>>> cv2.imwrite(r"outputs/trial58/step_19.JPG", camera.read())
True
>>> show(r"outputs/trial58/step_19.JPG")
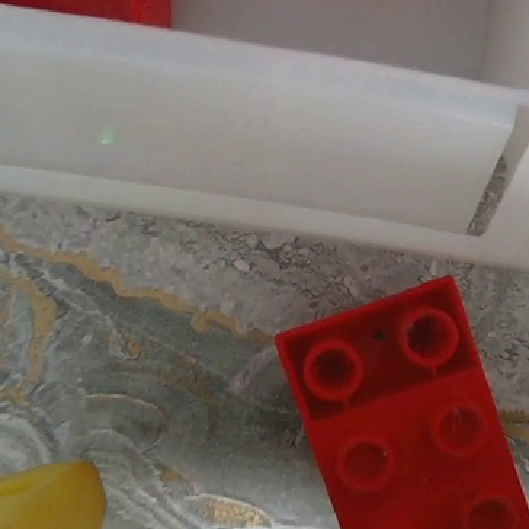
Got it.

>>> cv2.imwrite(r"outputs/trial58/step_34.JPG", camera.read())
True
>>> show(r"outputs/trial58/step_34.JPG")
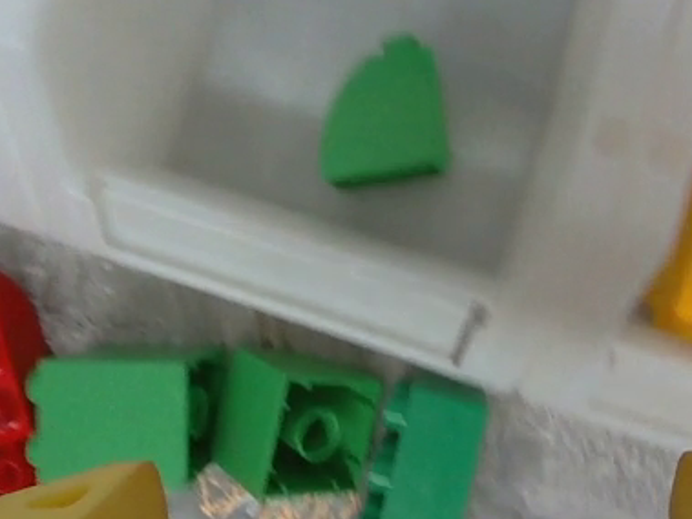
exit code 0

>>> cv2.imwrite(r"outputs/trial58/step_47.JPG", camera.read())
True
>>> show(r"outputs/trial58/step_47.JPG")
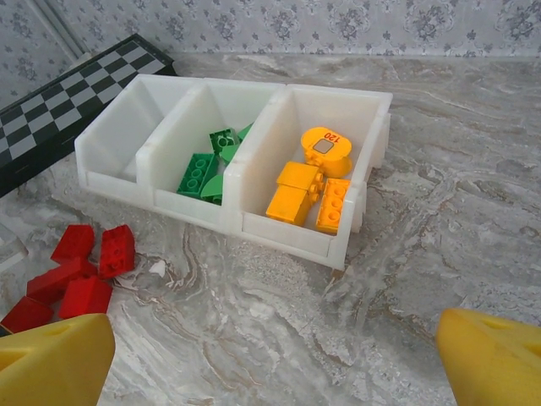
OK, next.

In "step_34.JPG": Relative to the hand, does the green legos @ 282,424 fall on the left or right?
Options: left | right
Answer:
left
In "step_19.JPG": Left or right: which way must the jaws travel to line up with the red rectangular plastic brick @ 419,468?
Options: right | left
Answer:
right
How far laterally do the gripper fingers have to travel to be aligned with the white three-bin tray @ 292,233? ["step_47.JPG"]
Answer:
right: 1.9 cm
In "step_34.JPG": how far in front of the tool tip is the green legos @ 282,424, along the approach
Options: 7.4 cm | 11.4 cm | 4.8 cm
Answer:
7.4 cm
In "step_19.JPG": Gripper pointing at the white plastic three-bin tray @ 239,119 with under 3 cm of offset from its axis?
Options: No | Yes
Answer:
No
